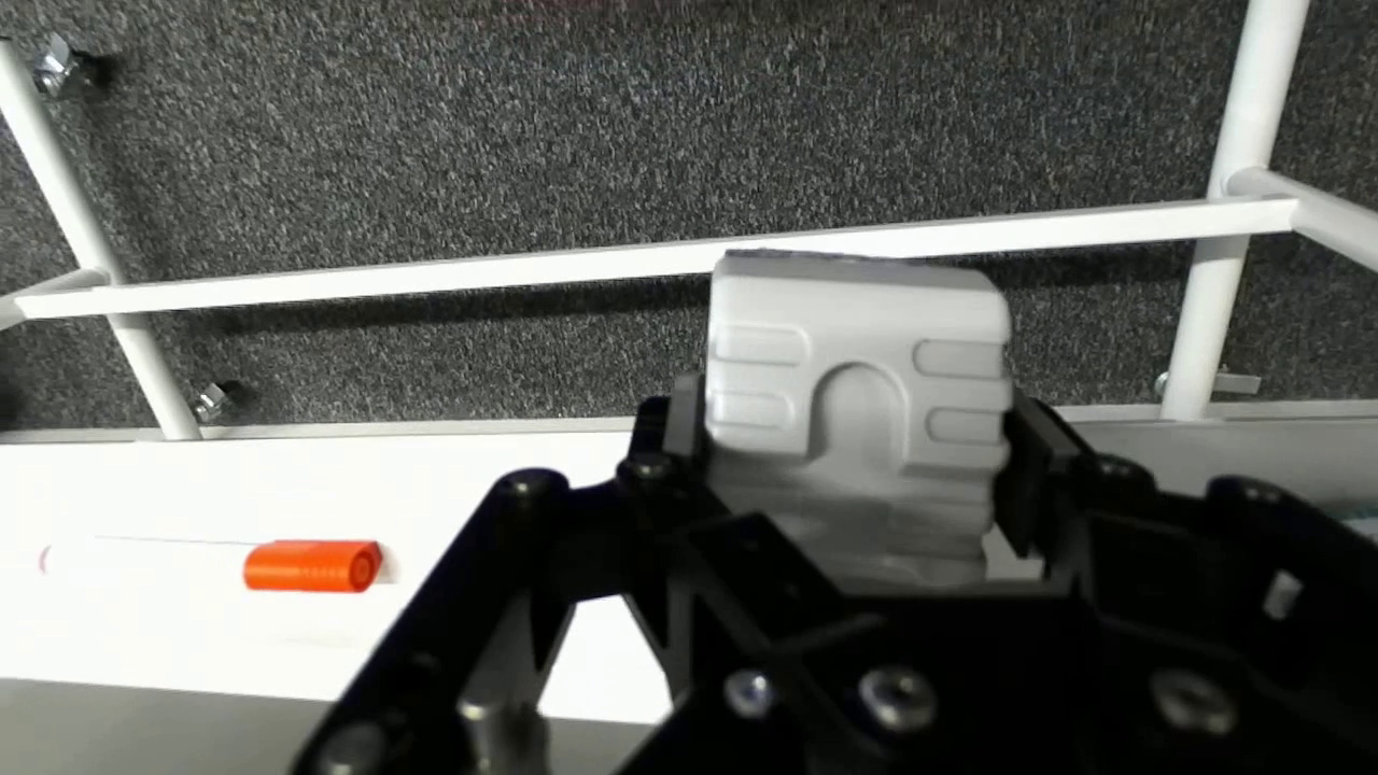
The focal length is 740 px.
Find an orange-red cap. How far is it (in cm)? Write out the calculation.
Position in the image: (304, 566)
Endpoints: (244, 566), (379, 566)
Span in pixels = 379 - 244 = 135 px
Physical span ≈ 4.5 cm
Distance from the camera = focal length * physical span / span in pixels = 740 * 4.5 / 135 = 24.7 cm
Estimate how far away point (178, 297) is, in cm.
81.1
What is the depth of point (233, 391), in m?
1.116
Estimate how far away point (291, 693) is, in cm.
26.5
